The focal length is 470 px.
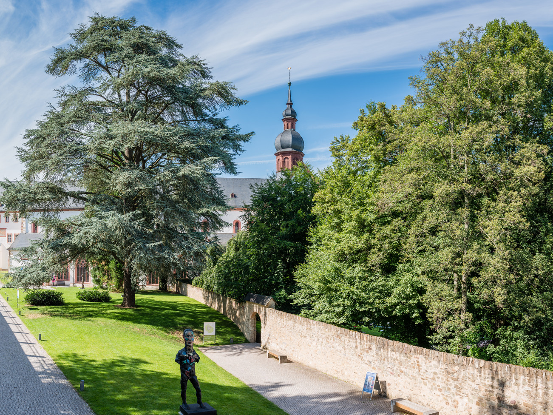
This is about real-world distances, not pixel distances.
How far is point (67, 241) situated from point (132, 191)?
404cm

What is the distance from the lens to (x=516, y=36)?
68.1 feet

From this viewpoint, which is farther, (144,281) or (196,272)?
(144,281)

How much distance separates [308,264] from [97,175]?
1265 cm

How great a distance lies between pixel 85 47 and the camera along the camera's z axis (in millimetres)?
24517

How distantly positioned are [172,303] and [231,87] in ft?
49.4

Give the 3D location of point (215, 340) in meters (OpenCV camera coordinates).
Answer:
(-3.13, 6.77, 24.12)

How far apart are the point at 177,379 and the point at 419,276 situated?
10.0 meters

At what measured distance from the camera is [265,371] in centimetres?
1955

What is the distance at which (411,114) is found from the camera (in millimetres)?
20122

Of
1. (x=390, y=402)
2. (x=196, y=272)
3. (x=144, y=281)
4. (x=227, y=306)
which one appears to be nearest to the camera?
(x=390, y=402)

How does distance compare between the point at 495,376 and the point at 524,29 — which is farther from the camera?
the point at 524,29

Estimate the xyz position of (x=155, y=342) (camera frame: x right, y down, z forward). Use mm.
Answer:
(-5419, 6035, 21127)

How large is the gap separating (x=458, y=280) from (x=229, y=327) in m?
13.5

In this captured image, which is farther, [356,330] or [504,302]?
[356,330]

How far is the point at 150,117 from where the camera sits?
26049 millimetres

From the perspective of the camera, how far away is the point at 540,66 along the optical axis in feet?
64.8

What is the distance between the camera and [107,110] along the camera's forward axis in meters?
26.2

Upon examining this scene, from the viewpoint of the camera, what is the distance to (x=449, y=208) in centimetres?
1835

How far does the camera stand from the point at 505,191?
17.4 meters

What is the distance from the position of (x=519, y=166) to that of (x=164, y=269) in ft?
52.9

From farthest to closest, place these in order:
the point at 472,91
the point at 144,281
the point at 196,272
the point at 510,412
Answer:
the point at 144,281 > the point at 196,272 > the point at 472,91 > the point at 510,412

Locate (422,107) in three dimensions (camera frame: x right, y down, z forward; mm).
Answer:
(6513, -4480, 21430)
